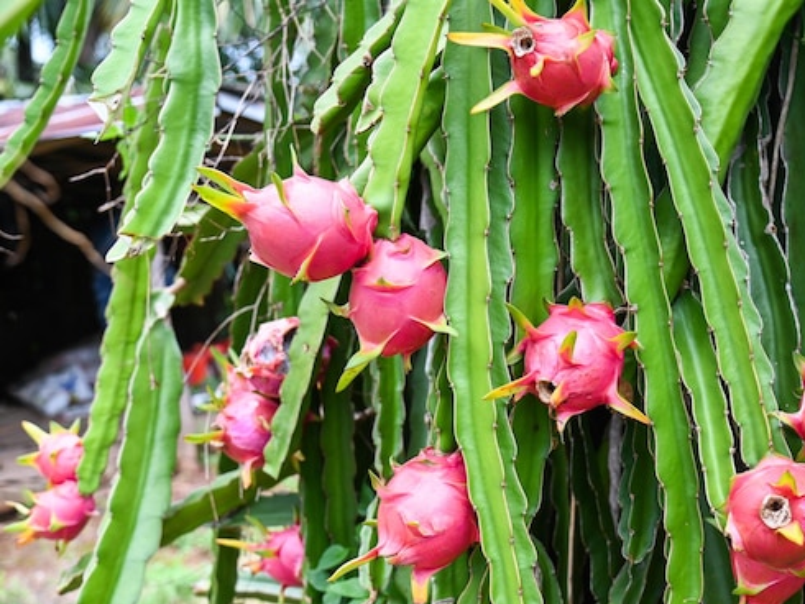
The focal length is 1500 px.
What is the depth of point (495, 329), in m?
1.154
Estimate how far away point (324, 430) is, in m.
1.541
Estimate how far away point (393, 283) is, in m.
1.095
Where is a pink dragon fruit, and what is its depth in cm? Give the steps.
Position in the image: (298, 222)
Edges: (196, 189), (370, 245)
Size in the image = √((370 − 196)² + (245 − 189)²) = 183 px
Physical size ≈ 13.1 cm
Distance = focal length × physical size / size in the image = 1500 × 13.1 / 183 = 107.4 cm
